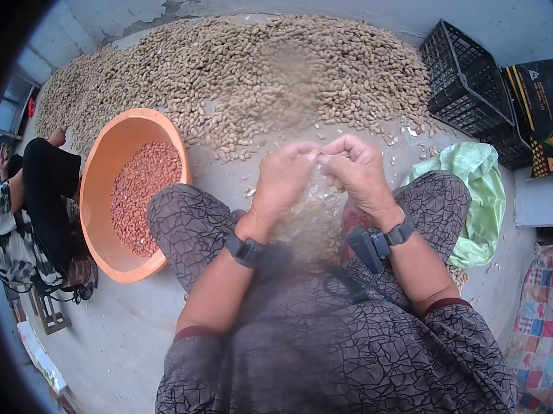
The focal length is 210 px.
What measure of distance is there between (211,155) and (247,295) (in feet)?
1.712

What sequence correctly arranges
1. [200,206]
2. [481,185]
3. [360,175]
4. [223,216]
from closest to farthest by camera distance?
1. [360,175]
2. [200,206]
3. [223,216]
4. [481,185]

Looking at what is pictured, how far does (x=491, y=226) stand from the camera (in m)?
0.422

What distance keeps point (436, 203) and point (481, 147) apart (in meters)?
0.407

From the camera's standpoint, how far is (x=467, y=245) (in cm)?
44.2

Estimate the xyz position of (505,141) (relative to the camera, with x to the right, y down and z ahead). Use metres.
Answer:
(0.939, -0.292, 0.453)

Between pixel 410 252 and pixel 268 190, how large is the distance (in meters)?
0.212

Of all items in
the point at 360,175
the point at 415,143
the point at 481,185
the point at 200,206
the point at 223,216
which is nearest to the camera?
the point at 360,175

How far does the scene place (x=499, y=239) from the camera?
1.879ft

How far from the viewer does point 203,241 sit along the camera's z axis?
282mm

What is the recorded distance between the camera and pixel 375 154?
242 millimetres

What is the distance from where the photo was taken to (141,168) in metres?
0.640

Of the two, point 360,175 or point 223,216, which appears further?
point 223,216

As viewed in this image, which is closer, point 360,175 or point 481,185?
point 360,175

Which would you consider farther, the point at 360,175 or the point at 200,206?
the point at 200,206

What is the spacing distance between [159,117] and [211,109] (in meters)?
0.249

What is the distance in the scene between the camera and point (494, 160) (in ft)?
1.225

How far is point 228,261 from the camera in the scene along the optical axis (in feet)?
0.841

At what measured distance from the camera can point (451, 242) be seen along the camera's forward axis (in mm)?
266

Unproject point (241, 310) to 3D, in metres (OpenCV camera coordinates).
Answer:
(-0.054, 0.149, 0.281)

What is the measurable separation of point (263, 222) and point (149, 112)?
0.539 metres

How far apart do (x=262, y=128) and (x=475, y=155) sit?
67.8cm

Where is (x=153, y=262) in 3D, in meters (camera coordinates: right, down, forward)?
(-0.313, 0.136, 0.456)
